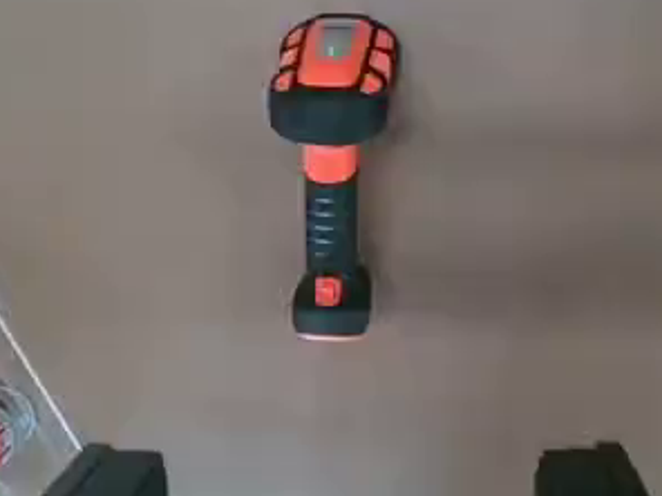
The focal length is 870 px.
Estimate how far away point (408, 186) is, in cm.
58.0
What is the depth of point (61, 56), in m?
0.572
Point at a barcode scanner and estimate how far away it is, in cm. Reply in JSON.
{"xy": [332, 86], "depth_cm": 47.4}
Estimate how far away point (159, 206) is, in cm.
59.3
